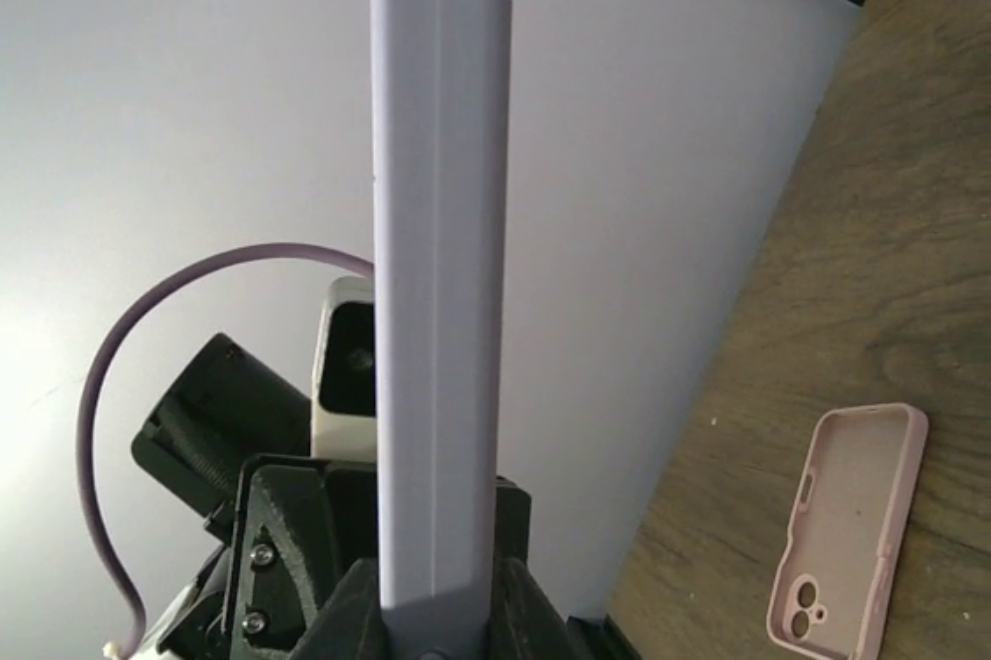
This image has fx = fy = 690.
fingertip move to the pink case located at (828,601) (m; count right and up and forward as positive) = +0.229, -0.224, +0.227
